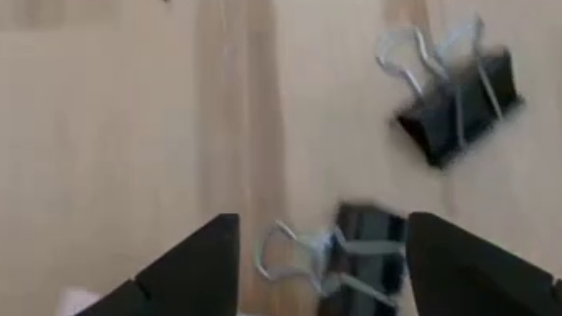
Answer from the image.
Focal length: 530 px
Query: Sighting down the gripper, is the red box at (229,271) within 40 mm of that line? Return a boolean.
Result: The camera can't see the red box from here.
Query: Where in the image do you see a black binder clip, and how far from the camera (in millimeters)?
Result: (342,267), 139 mm
